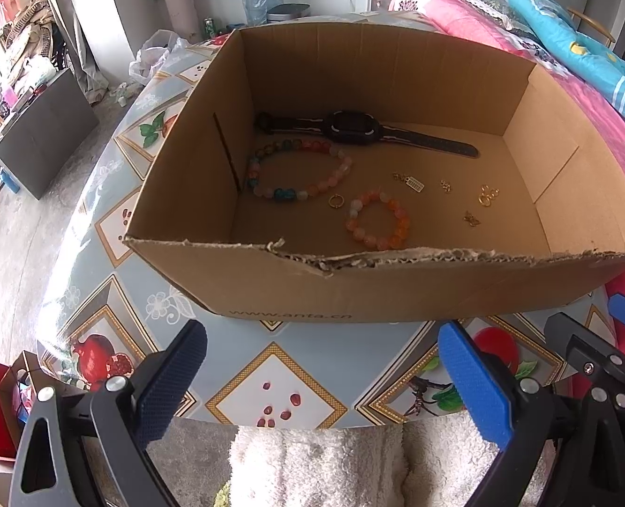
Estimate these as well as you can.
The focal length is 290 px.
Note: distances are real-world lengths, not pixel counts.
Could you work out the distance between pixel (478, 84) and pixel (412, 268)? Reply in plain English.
The distance from pixel (478, 84) to pixel (412, 268) is 25.2 cm.
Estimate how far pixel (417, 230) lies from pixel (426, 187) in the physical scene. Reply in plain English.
distance from pixel (426, 187) to pixel (417, 230) is roughly 4.7 cm
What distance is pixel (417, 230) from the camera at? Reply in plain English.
The distance from the camera to pixel (417, 230) is 21.8 cm.
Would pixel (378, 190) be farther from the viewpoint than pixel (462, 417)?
yes
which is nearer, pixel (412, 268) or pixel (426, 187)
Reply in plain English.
When pixel (412, 268) and pixel (426, 187) are compared by distance to the camera, the closer is pixel (412, 268).
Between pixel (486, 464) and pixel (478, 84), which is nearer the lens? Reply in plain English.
Comparing pixel (478, 84) with pixel (486, 464), the nearer to the camera is pixel (486, 464).
